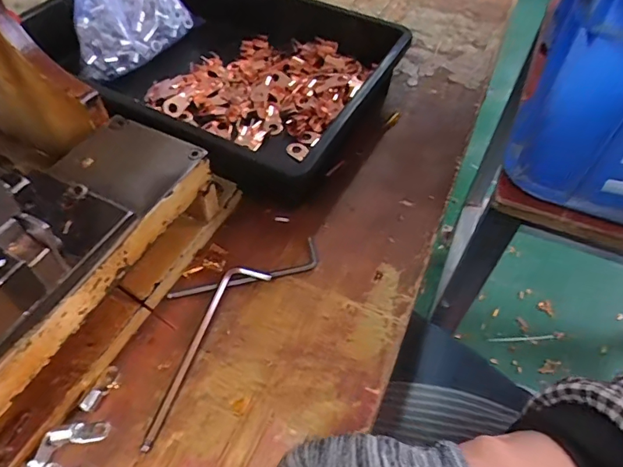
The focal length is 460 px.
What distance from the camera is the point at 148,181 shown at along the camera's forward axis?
0.311 metres

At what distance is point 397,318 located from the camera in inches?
13.75

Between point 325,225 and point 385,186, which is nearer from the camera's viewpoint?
point 325,225

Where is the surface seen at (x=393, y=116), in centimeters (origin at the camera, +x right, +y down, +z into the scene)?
(8.7, -12.4, 48.9)

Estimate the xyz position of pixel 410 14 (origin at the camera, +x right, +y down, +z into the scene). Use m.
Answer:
(0.139, -0.307, 0.649)

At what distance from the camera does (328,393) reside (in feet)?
1.030

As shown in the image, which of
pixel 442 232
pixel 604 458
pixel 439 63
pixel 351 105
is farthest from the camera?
pixel 442 232

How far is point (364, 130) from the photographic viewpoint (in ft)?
1.471

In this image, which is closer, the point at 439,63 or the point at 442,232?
the point at 439,63

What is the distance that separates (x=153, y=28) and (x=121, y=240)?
33.5cm

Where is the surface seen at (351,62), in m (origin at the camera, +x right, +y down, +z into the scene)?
(0.044, -0.190, 0.515)

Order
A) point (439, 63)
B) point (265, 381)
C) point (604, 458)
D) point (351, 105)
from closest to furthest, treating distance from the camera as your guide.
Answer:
point (604, 458)
point (265, 381)
point (351, 105)
point (439, 63)

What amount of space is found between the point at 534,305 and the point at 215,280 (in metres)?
1.025

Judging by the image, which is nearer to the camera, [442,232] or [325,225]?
[325,225]

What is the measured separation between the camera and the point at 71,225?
10.92 inches

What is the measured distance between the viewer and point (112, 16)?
19.27 inches

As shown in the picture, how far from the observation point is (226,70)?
532 millimetres

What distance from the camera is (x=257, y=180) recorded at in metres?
0.389

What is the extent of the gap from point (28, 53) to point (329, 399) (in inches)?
12.89

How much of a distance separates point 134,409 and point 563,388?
0.902 ft

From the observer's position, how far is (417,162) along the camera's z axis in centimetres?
47.0

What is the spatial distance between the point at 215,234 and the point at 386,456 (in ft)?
0.726

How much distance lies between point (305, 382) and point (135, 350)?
0.403ft
